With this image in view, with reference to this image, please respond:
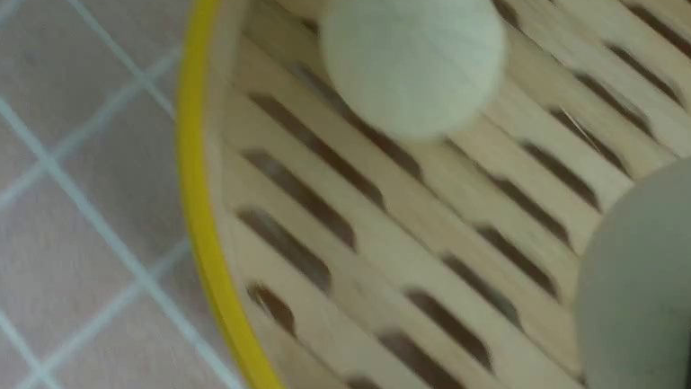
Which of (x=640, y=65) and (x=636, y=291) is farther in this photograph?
(x=640, y=65)

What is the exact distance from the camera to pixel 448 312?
0.25 meters

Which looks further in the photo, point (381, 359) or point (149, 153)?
point (149, 153)

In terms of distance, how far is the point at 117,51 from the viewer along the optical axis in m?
0.30

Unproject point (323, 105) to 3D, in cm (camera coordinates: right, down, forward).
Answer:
(-0.7, -2.8, 26.1)

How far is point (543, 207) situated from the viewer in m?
0.25

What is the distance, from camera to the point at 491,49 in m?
0.25

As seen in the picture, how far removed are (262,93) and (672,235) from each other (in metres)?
0.17

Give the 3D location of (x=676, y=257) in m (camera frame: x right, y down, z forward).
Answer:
(0.045, 0.009, 0.109)

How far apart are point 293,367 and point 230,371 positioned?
1.58 inches

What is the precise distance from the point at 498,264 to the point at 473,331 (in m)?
0.02

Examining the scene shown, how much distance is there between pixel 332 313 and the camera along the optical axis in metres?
0.25

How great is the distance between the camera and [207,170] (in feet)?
0.75

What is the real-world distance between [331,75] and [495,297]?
8.5cm

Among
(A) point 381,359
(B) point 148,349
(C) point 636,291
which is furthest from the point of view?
(B) point 148,349

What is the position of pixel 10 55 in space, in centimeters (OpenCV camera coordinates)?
(-11.6, -4.9, 30.0)

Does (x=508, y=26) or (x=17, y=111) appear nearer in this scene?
(x=508, y=26)

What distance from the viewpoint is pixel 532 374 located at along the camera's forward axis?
9.53 inches

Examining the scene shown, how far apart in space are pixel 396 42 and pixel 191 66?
5.8cm

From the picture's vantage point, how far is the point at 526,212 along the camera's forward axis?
252 mm

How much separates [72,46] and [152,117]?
0.04 metres

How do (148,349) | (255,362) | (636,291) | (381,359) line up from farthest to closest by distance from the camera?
(148,349)
(381,359)
(255,362)
(636,291)

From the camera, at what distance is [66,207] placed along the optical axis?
0.946 ft
